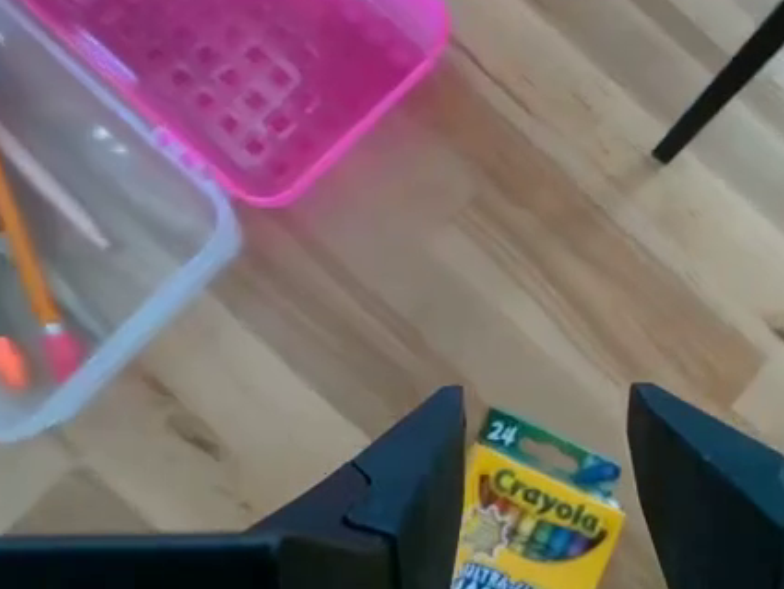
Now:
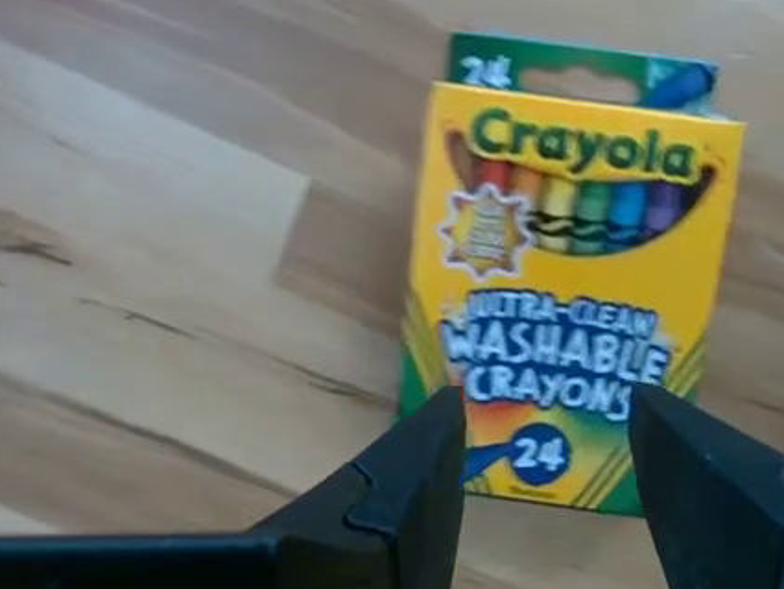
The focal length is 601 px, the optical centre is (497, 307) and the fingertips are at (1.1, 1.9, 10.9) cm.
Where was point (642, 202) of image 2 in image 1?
[567, 539]
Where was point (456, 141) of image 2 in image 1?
[484, 479]
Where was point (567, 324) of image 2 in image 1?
out of view
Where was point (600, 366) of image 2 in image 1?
out of view
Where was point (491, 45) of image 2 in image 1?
[509, 419]
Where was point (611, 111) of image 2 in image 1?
[564, 488]
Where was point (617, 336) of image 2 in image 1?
out of view
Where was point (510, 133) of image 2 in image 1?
[512, 484]
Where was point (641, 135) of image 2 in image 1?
[575, 505]
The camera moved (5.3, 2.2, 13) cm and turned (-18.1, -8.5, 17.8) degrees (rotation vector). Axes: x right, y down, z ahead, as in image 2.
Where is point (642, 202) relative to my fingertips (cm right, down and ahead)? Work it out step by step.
In image 1: (567, 539)
Lens distortion: small
With the camera's turn undone = (567, 539) rotated by (18.1, 8.5, -17.8) degrees = (690, 301)
Parallax in y = 301 − 202 = 99 px
Pixels from centre = 301 − 307 = -6 px
Depth = (focal length × move down − pixels from centre × move ahead) ÷ parallax = (601 × 2.2 − (-6) × 13) ÷ 99 = (1322.2 − (-78)) ÷ 99 = 1400.2 ÷ 99 = 14.1 cm
Right of the camera = (x − centre x) × depth ÷ focal length = (642 − 497) × 14.1 ÷ 601 = 3.4 cm
Down from the camera = (y − centre y) × depth ÷ focal length = (202 − 307) × 14.1 ÷ 601 = -2.5 cm
Offset = (right, down, depth) − fingertips = (3.4, -2.5, 14.1) − (1.1, 1.9, 10.9) = (2.3, -4.4, 3.2) cm
Is that point where the fingertips would close? no
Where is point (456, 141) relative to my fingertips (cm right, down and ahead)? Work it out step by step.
In image 1: (484, 479)
Lens distortion: small
With the camera's turn undone = (484, 479) rotated by (18.1, 8.5, -17.8) degrees = (595, 270)
Parallax in x = 595 − 456 = 139 px
Pixels from centre = 595 − 497 = 98 px
Depth = (focal length × move right − pixels from centre × move ahead) ÷ parallax = (601 × 5.3 − 98 × 13) ÷ 139 = (3185.3 − 1274) ÷ 139 = 1911.3 ÷ 139 = 13.8 cm
Right of the camera = (x − centre x) × depth ÷ focal length = (456 − 497) × 13.8 ÷ 601 = -0.9 cm
Down from the camera = (y − centre y) × depth ÷ focal length = (141 − 307) × 13.8 ÷ 601 = -3.8 cm
Offset = (right, down, depth) − fingertips = (-0.9, -3.8, 13.8) − (1.1, 1.9, 10.9) = (-2.0, -5.7, 2.9) cm
Is that point where the fingertips would close? no
